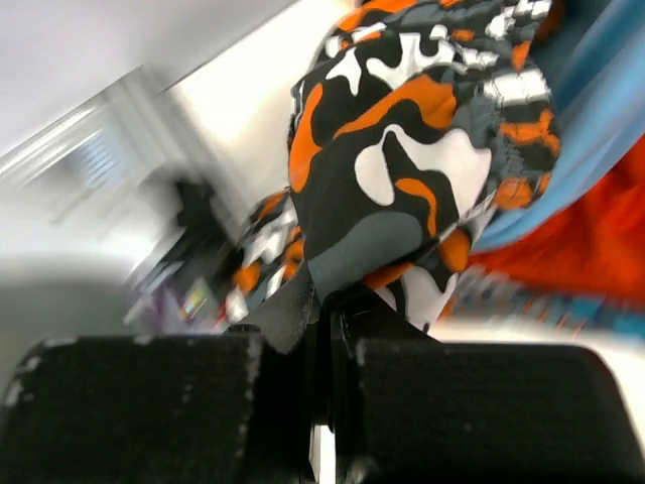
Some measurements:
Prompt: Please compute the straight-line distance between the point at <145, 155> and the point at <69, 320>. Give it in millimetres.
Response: 223 millimeters

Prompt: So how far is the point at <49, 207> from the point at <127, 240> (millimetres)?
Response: 137 millimeters

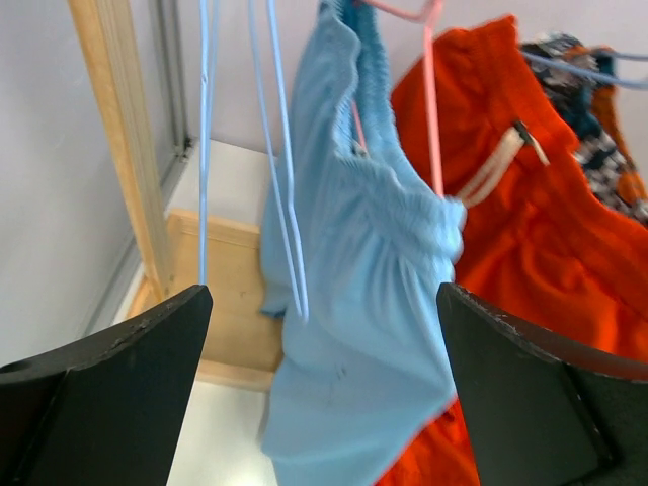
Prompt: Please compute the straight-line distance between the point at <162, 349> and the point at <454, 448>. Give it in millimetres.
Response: 443 millimeters

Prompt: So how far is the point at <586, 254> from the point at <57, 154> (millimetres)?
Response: 520 millimeters

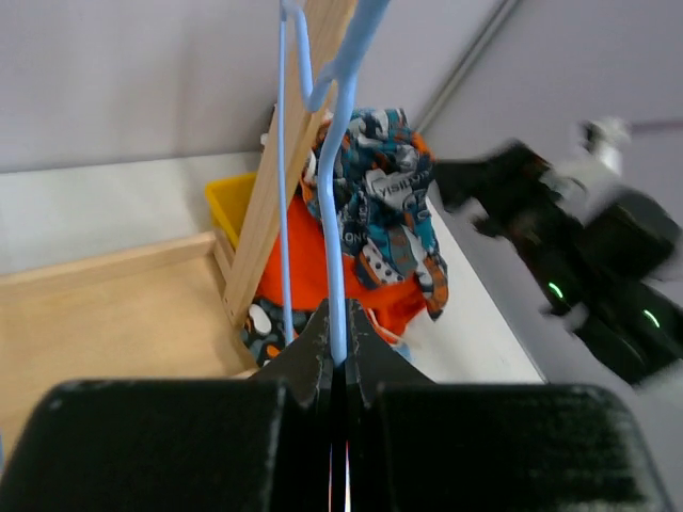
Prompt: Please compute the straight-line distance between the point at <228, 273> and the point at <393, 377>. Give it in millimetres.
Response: 582 millimeters

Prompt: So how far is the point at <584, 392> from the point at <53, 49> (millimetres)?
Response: 652 millimeters

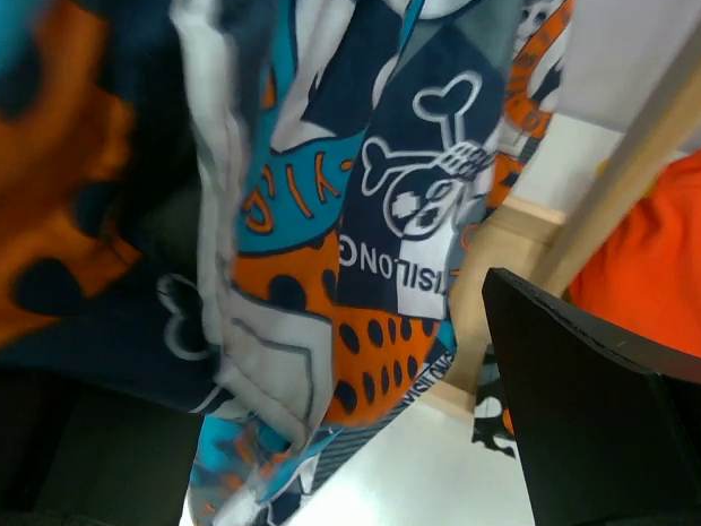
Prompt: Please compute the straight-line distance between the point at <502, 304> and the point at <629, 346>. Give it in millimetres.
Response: 50 millimeters

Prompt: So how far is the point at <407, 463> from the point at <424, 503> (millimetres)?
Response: 39 millimeters

